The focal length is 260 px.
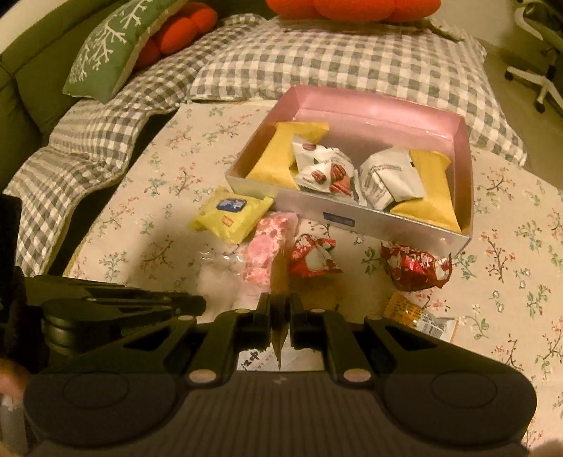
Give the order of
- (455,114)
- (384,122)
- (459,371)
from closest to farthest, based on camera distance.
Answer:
(459,371) → (455,114) → (384,122)

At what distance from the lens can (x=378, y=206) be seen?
23.2 cm

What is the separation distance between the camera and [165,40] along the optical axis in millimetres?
453

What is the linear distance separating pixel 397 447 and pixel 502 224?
0.314 meters

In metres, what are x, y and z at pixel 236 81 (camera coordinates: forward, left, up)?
(0.394, 0.074, 0.277)

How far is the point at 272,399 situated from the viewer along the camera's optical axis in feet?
0.158

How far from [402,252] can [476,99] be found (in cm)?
28.6

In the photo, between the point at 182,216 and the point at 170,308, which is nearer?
the point at 170,308

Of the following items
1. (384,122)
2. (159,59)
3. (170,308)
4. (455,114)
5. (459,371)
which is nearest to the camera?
(459,371)

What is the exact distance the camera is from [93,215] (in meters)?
0.358

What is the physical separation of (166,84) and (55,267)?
1.318 feet

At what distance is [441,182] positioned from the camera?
0.215m

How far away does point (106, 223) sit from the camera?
33.8cm

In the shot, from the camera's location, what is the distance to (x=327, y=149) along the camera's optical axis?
243 mm

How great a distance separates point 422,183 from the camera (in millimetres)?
215

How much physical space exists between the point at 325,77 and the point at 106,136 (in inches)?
15.38

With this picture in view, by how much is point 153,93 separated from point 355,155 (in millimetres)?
394

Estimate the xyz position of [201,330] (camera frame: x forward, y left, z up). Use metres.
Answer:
(0.080, 0.025, -0.030)

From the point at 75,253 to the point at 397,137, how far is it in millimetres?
511

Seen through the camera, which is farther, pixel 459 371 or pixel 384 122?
pixel 384 122

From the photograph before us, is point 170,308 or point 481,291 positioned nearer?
point 170,308

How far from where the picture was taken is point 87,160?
0.389 m

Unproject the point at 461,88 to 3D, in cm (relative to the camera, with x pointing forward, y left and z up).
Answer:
(26.2, -26.5, 21.9)
